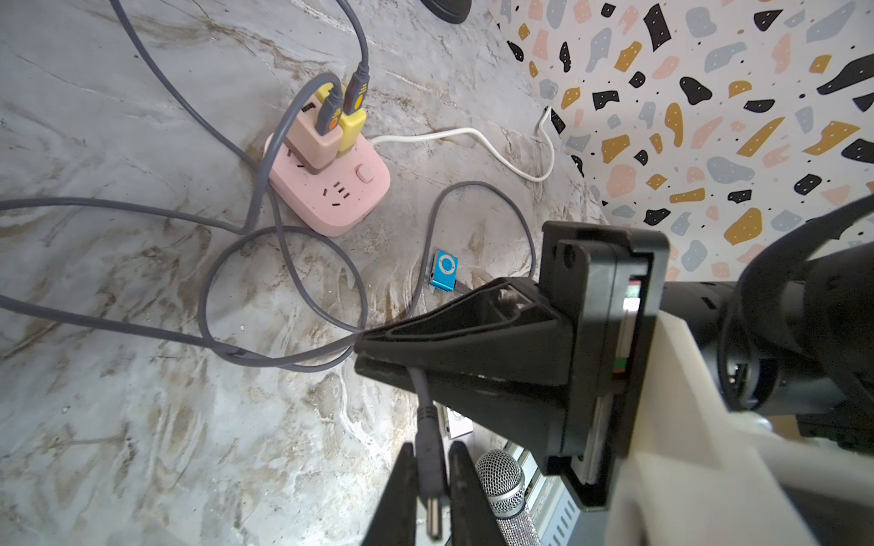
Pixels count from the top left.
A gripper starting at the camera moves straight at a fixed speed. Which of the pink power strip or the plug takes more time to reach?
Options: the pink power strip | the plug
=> the pink power strip
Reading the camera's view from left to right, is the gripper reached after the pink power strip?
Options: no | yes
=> yes
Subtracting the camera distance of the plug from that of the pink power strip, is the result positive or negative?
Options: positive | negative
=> positive
